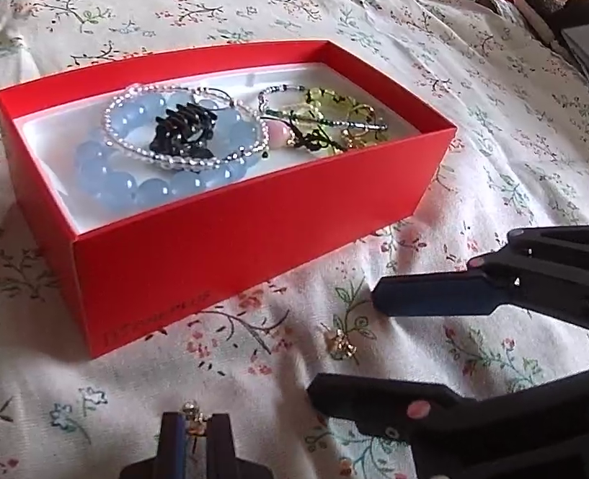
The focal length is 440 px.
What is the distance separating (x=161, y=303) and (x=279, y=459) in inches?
2.50

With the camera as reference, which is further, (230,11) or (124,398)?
(230,11)

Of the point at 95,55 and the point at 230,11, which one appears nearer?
the point at 95,55

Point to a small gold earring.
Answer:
[194,414]

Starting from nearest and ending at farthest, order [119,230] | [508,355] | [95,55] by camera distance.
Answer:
1. [119,230]
2. [508,355]
3. [95,55]

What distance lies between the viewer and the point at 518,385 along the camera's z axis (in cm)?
17.6

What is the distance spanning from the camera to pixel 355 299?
0.595ft

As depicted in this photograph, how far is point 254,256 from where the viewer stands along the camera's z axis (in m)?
0.155

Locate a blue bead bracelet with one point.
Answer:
[139, 179]

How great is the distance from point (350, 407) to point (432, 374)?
0.169 ft

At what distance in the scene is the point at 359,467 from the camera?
0.133 meters

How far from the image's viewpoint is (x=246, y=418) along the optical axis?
0.135m

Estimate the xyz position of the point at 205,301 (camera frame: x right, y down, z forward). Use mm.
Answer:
(-31, 22, 153)

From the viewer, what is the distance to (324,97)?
0.709 ft

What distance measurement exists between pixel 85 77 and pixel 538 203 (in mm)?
303

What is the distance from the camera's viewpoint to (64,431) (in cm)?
10.9

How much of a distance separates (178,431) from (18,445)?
5.2 centimetres

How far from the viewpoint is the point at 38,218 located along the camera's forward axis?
0.125 m

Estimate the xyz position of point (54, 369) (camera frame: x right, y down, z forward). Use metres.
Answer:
(-0.075, 0.040, 0.121)

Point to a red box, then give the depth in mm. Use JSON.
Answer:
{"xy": [254, 244], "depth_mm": 149}
